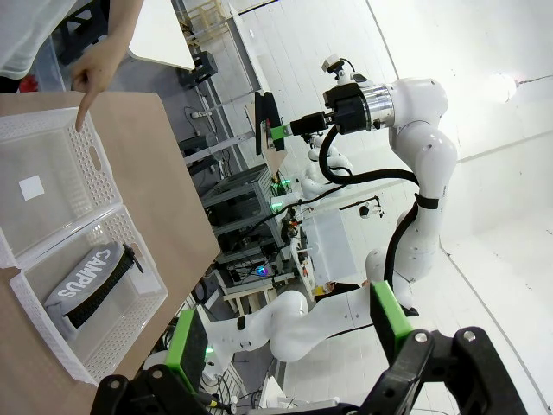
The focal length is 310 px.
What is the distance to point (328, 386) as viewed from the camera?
2.697 meters

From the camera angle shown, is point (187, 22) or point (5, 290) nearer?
point (5, 290)

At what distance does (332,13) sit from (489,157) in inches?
113.51

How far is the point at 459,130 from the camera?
3569 millimetres

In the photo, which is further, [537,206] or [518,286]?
[537,206]

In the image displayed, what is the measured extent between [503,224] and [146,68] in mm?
5135

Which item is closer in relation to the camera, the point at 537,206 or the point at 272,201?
the point at 272,201

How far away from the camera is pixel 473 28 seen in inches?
118.04

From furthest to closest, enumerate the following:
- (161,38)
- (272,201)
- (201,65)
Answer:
(201,65) → (272,201) → (161,38)

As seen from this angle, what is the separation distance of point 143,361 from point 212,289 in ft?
6.611

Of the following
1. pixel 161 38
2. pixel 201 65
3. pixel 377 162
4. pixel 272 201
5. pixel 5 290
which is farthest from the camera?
pixel 377 162

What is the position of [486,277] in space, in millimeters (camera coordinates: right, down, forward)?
(2577, 765, 3095)

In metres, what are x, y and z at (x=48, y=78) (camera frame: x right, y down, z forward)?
(-1.164, -0.711, 1.236)

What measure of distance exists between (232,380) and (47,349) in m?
0.896

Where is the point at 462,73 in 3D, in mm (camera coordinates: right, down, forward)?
(2502, -1831, 3274)

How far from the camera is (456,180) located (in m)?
3.814

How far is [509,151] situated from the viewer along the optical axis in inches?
138.66

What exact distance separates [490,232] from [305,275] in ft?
10.671

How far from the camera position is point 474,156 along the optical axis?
3644 millimetres

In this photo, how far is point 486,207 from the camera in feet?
12.672

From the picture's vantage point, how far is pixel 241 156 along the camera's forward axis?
388.1cm

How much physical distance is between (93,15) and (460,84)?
13.346 feet

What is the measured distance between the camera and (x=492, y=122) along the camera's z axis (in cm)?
342.8
